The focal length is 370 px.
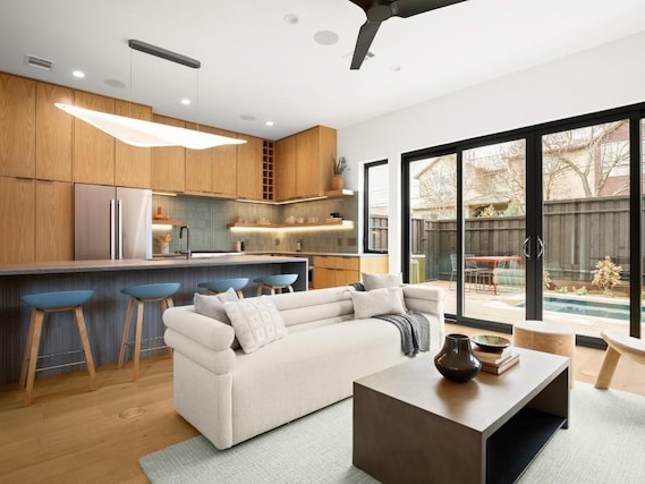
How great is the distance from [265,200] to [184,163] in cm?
168

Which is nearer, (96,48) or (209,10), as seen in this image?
(209,10)

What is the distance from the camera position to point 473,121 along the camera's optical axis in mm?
4654

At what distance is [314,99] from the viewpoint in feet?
16.9

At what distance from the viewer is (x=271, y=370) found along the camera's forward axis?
2.15 metres

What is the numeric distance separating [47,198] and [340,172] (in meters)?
4.20

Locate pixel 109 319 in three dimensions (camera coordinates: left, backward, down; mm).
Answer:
(1919, -3369, 695)

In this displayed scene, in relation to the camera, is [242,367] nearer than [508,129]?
Yes

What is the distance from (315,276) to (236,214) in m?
2.15

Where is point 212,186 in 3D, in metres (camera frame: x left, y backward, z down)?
(1.92, -6.51, -0.97)

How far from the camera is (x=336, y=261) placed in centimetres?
592

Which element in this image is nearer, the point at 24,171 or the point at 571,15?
the point at 571,15

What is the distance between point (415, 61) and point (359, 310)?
9.05 feet

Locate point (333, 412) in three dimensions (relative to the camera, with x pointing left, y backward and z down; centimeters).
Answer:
(-8, -244, 112)

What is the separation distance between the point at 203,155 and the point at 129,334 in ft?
12.2

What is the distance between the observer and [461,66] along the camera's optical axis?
4.10 m

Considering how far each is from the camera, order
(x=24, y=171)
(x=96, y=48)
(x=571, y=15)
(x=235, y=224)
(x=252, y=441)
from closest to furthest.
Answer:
(x=252, y=441)
(x=571, y=15)
(x=96, y=48)
(x=24, y=171)
(x=235, y=224)

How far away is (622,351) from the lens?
2.46 metres

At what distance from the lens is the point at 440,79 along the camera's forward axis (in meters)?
4.47

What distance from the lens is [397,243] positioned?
5602 millimetres

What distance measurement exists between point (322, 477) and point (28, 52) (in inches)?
189

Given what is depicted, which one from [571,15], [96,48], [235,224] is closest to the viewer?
[571,15]

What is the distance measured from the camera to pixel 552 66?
13.1 feet
